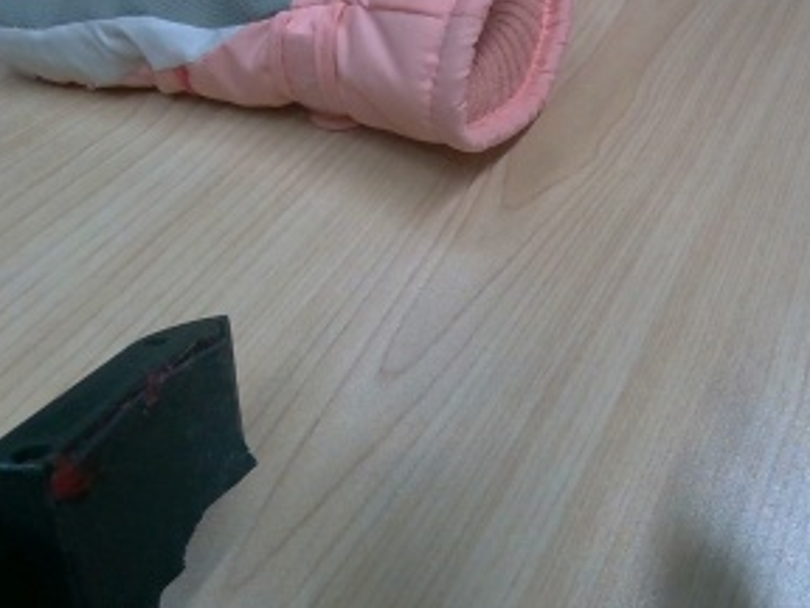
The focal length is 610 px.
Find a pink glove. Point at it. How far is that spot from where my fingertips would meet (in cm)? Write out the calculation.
Where the fingertips would meet: pixel (524, 364), depth ~ 11.4 cm
Pink glove: pixel (426, 63), depth ~ 14.8 cm
Ahead = object depth - fingertip depth = 14.8 - 11.4 = 3.4 cm
Right of the fingertips ~ -2.1 cm
Down from the fingertips ~ -7.1 cm
Total distance = sqrt(ahead**2 + right**2 + down**2) = sqrt(3.4**2 + (-2.1)**2 + (-7.1)**2) = 8.1 cm
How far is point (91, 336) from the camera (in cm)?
14.4
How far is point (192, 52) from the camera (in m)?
0.180
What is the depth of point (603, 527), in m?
0.114
